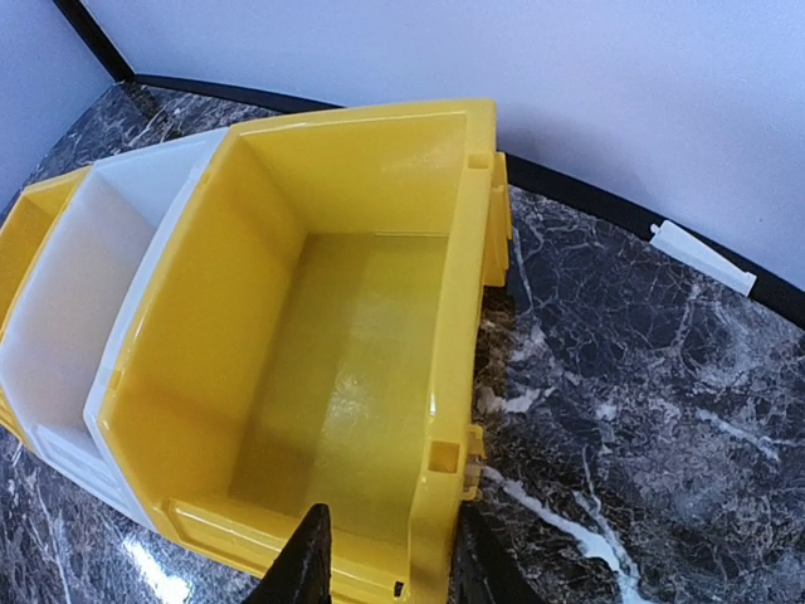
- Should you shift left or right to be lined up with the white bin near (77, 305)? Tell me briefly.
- The answer is left.
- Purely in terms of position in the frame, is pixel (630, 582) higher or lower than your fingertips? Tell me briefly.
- Pixel (630, 582) is lower in the frame.
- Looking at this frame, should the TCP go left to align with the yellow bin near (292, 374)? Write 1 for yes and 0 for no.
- 1
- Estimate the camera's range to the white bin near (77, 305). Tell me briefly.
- 20.6 centimeters.
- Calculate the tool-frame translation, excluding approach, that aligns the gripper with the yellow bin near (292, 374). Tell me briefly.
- It's 4.7 centimeters to the left and 2.7 centimeters down.
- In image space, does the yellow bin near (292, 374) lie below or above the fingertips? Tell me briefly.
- The yellow bin near (292, 374) appears above the fingertips in the image.
